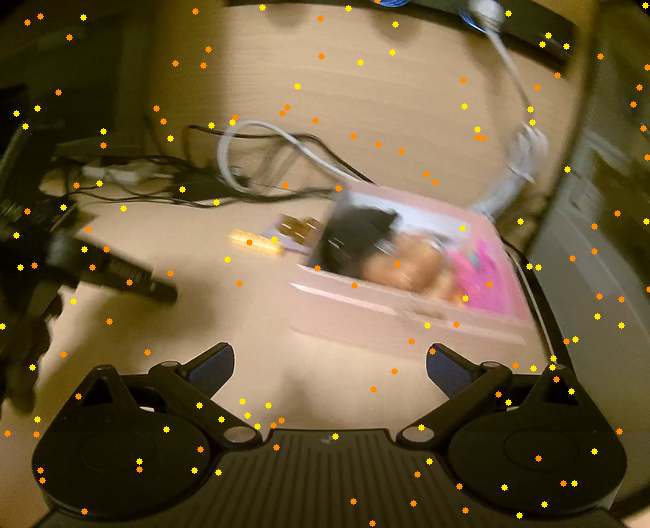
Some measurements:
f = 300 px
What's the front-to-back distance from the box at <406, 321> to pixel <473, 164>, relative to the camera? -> About 14.8 centimeters.
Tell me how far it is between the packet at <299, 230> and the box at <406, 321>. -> About 19.0 centimeters.
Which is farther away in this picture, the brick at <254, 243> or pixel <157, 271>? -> The brick at <254, 243>.
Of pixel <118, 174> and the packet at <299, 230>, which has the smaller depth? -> The packet at <299, 230>.
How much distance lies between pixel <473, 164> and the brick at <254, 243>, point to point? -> About 30.8 centimeters.
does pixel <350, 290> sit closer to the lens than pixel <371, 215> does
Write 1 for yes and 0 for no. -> 1
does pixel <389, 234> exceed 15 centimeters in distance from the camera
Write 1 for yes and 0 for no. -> 1
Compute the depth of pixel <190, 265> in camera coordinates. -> About 30.2 centimeters.
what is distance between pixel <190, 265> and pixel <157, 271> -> About 3.7 centimeters.
